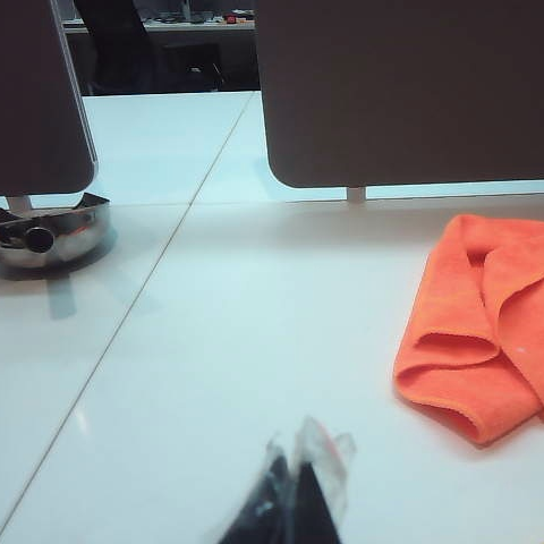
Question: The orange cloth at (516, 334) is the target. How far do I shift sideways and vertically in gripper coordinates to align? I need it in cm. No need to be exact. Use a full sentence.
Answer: The alignment correction needed for the orange cloth at (516, 334) in the end effector's frame is 13 cm to the right and 13 cm down.

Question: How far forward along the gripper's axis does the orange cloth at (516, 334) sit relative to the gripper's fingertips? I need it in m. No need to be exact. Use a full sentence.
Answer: To be level with the orange cloth at (516, 334), the gripper must still advance 0.23 m.

